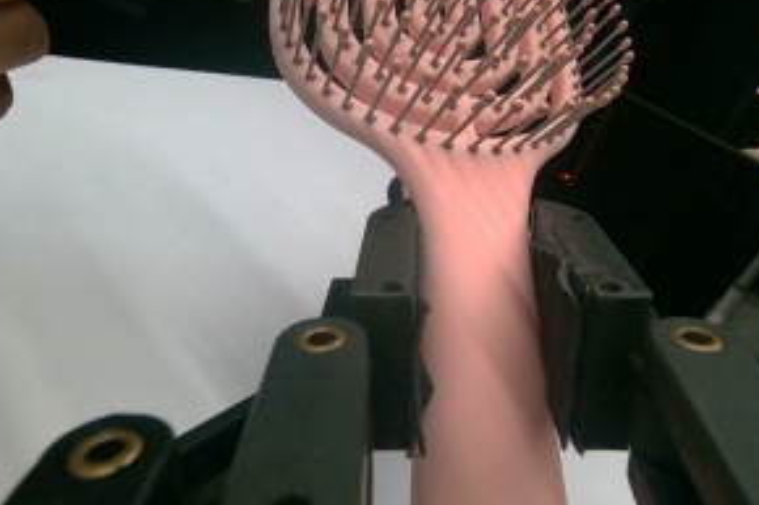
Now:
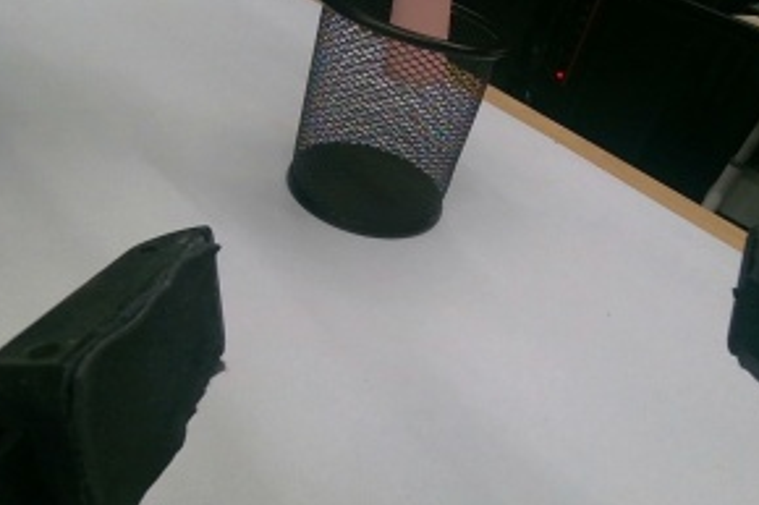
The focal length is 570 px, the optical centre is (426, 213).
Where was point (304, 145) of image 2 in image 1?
hidden
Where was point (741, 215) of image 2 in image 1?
[743, 336]
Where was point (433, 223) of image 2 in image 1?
hidden
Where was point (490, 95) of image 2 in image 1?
hidden
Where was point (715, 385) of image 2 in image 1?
out of view
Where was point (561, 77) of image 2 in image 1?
[567, 178]
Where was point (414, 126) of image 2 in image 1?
hidden
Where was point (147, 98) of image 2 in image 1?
[184, 253]
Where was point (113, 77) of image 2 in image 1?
[151, 225]
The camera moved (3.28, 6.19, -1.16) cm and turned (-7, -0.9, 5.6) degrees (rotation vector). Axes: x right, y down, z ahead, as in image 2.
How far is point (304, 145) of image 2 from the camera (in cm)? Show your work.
Match in image 1: hidden, so can't triangulate
Estimated depth ~ 26.9 cm
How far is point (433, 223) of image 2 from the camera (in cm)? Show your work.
Match in image 1: hidden, so can't triangulate
Estimated depth ~ 29.0 cm
